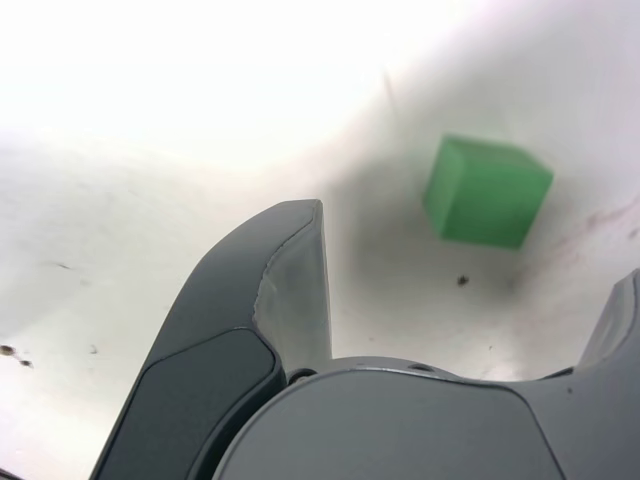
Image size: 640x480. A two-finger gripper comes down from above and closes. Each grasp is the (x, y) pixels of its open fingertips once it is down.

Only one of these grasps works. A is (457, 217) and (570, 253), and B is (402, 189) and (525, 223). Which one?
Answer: B

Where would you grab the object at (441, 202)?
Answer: [[456, 245], [499, 112]]

